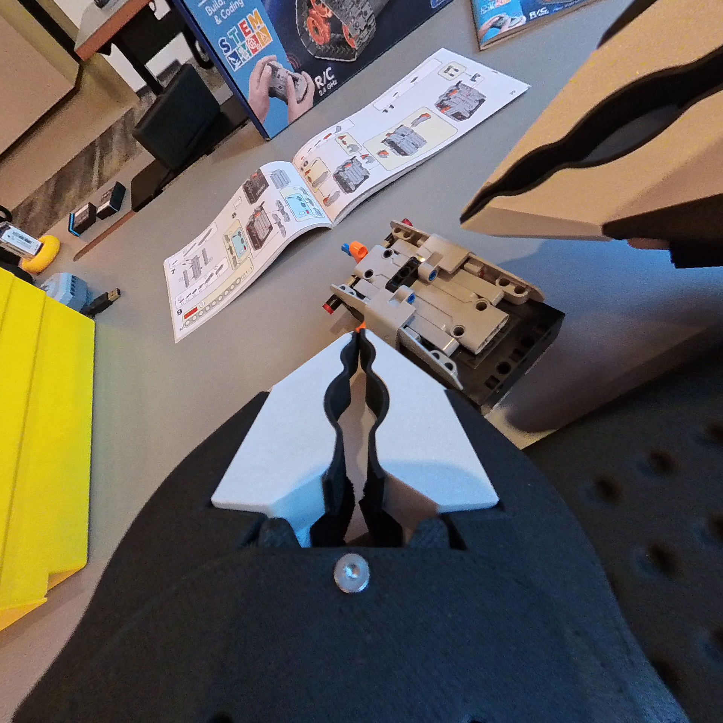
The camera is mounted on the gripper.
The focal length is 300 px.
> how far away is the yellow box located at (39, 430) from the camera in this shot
Roughly 24 cm from the viewpoint.
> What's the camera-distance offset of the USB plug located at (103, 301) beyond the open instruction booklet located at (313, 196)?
The USB plug located at (103, 301) is 6 cm farther back.
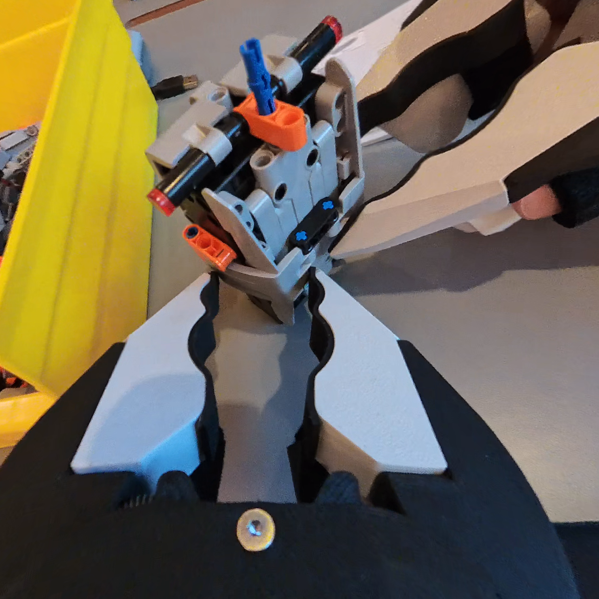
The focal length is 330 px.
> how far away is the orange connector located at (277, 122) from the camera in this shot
Roughly 9 cm from the viewpoint.
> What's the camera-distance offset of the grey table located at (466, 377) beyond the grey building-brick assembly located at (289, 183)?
The grey table located at (466, 377) is 6 cm farther back.
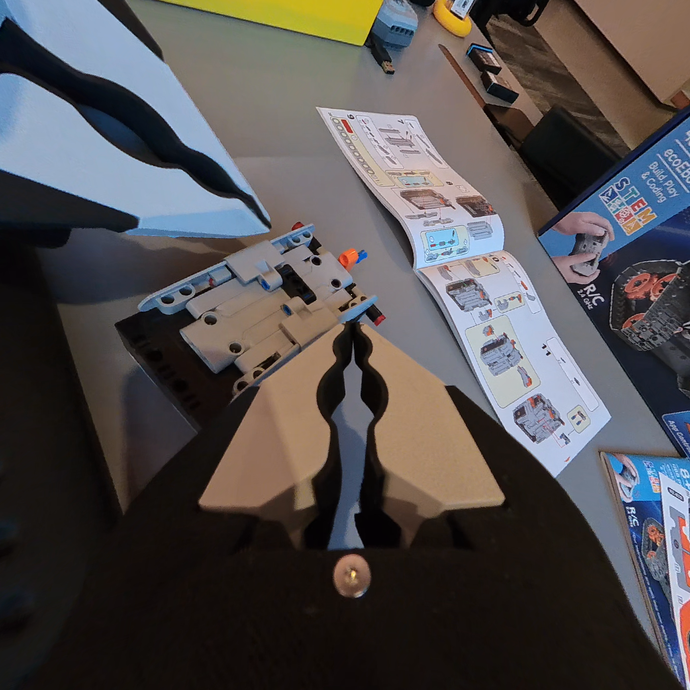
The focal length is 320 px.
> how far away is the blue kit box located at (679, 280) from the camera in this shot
Roughly 26 cm from the viewpoint.
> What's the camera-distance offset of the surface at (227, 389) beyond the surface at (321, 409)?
The surface at (227, 389) is 5 cm farther back.
